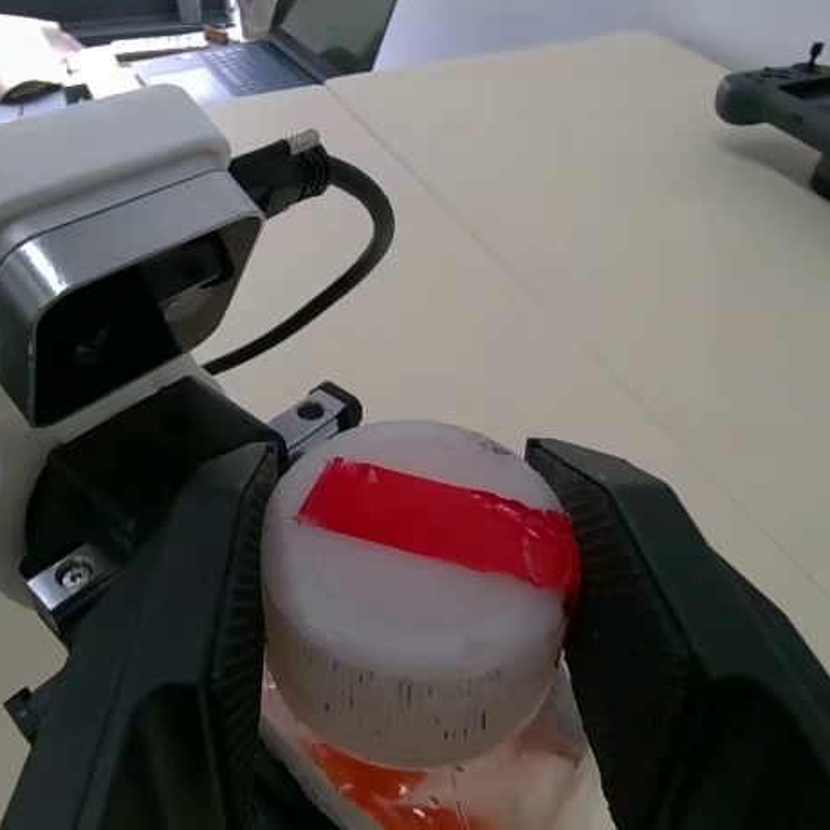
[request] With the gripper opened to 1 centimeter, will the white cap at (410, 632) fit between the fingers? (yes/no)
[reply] No.
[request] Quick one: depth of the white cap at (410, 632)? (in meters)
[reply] 0.074 meters from the camera.
